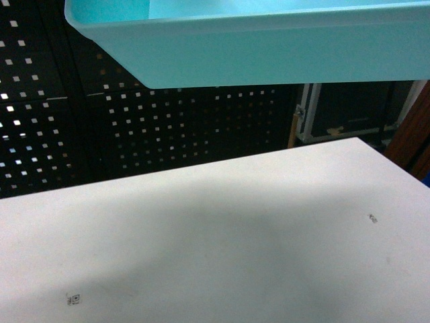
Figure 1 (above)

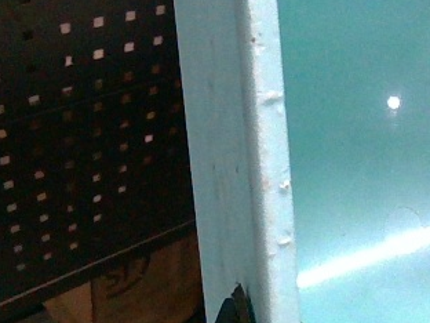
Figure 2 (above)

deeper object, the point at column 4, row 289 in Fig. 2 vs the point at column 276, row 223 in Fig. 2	The point at column 4, row 289 in Fig. 2
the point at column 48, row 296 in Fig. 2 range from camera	721 millimetres
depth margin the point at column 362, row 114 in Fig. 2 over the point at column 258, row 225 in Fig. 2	106 millimetres
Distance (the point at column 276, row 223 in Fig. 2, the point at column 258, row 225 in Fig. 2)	3 millimetres
